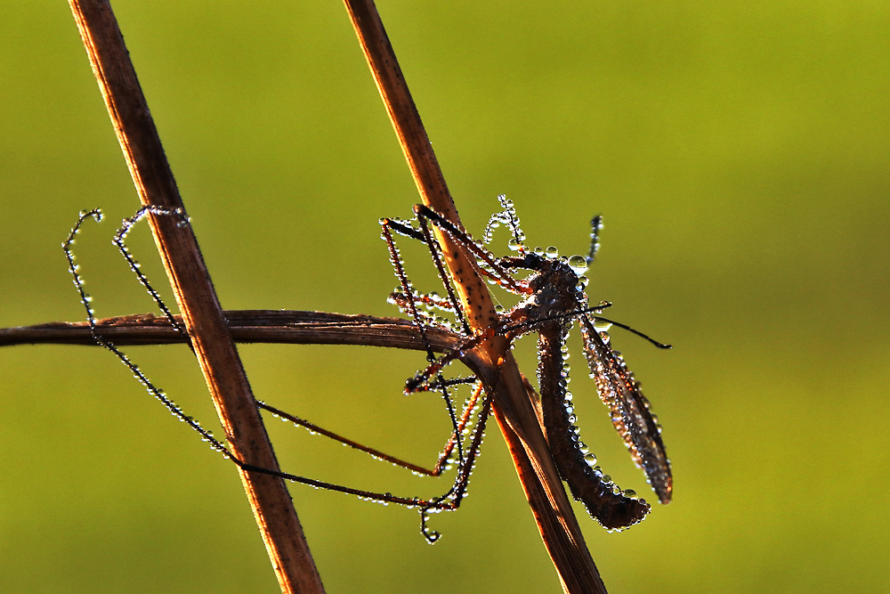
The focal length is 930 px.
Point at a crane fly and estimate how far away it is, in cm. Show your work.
Position in the image: (468, 423)
Edge pixels: (72, 272), (659, 427)
Size in pixels = √((659 − 72)² + (427 − 272)²) = 607 px
Physical size ≈ 3.7 cm
Distance = focal length × physical size / size in pixels = 930 × 3.7 / 607 = 5.7 cm
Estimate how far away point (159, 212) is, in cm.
4.4
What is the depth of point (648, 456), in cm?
6.2
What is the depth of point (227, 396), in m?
0.045
